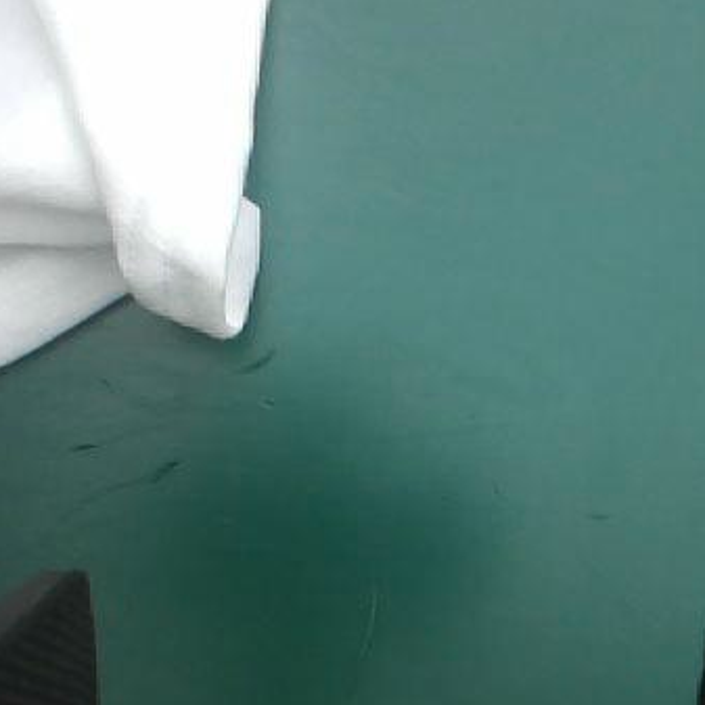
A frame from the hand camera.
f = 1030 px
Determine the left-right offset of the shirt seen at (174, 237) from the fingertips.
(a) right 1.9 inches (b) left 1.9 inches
b
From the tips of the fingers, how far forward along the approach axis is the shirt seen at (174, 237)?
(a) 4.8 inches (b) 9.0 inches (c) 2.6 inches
a
